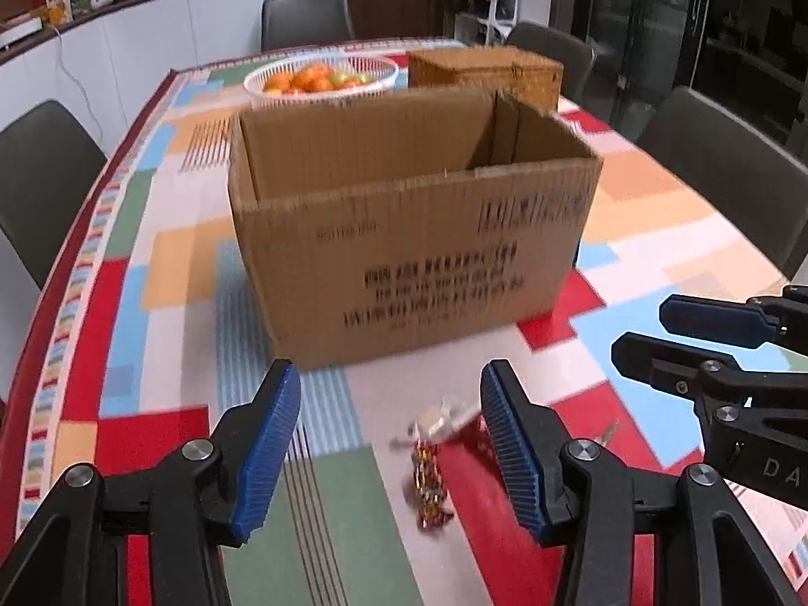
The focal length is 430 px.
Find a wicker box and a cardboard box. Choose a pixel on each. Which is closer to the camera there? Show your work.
Wicker box: at (531, 77), depth: about 65.5 cm
Cardboard box: at (404, 220), depth: about 23.4 cm
Compare the depths: 23.4 < 65.5
Answer: cardboard box
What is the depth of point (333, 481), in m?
0.245
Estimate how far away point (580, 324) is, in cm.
34.2
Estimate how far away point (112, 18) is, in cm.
142.8
